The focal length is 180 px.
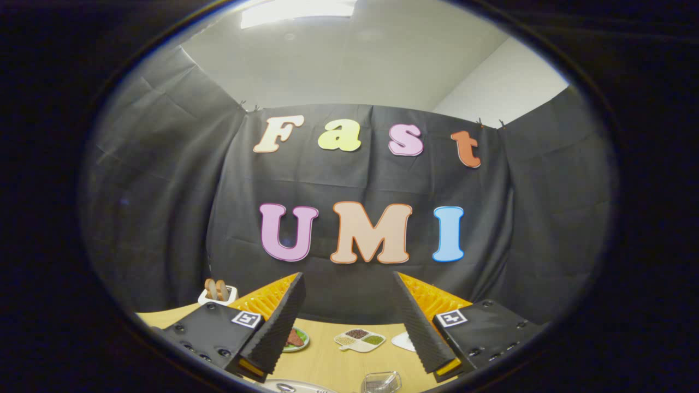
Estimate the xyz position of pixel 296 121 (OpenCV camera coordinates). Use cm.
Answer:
(-33.9, -57.3, 94.6)

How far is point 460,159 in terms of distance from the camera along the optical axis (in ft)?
2.715

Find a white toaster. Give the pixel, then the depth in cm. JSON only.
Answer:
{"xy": [217, 293], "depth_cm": 40.6}

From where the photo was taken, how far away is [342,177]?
2.740ft

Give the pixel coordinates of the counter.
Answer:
(327,363)

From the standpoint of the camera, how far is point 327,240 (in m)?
0.758

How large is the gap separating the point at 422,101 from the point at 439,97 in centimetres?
27.5

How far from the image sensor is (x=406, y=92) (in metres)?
1.850

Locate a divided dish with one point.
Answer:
(360,339)

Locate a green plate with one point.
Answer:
(295, 339)

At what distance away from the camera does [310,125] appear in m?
0.926

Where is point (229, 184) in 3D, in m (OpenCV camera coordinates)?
(-0.711, -0.128, 0.851)

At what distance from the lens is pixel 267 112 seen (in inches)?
38.95

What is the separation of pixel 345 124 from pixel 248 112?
79.4 centimetres

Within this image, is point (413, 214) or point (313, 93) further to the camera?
point (313, 93)

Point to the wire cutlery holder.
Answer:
[381,382]

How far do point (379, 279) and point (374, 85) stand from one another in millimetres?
2364

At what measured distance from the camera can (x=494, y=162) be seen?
0.800 m

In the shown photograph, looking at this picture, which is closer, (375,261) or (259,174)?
(375,261)

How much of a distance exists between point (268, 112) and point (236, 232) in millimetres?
927

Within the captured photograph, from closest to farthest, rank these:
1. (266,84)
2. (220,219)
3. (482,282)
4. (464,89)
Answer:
(482,282), (220,219), (464,89), (266,84)

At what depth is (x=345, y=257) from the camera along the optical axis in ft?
2.410
